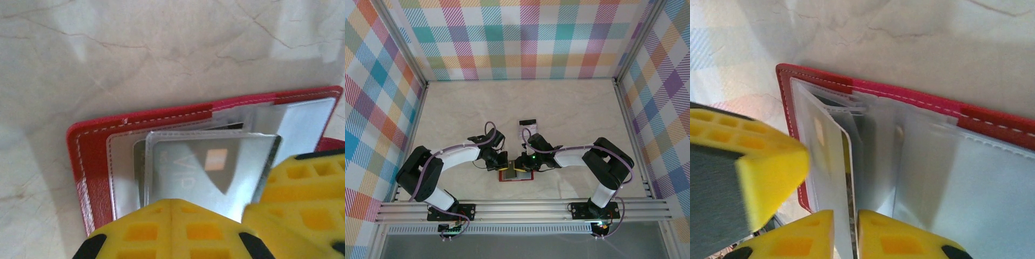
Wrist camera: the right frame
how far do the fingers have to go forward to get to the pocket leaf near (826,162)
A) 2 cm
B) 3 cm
A
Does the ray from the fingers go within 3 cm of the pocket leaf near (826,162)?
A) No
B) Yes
B
